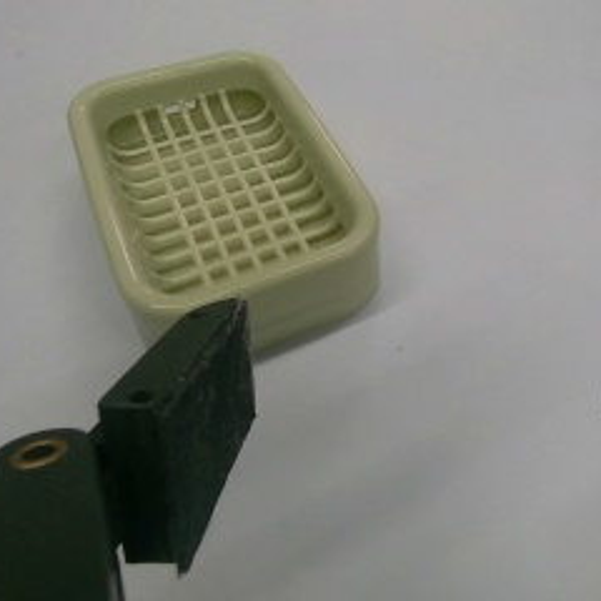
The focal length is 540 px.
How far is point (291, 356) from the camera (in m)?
0.178
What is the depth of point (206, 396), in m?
0.079
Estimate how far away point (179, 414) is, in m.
0.070
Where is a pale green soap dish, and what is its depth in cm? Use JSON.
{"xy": [236, 216], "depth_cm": 18.9}
